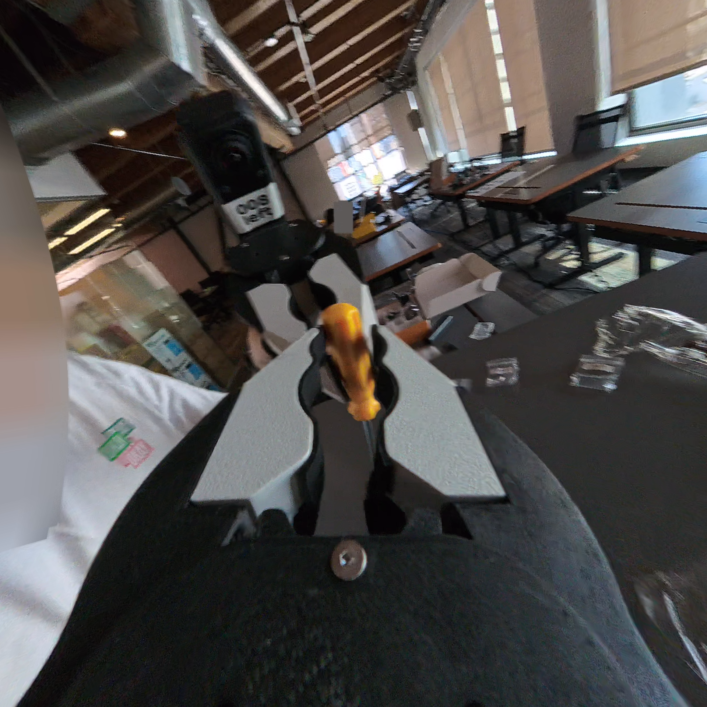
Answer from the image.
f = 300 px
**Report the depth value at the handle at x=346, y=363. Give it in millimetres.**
It's about 138 mm away.

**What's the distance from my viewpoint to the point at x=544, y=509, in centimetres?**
About 6.1 cm.

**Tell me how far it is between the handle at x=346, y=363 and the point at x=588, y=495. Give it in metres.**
Estimated: 0.275 m.

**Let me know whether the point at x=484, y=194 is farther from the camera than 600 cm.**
no

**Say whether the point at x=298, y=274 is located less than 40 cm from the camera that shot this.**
yes

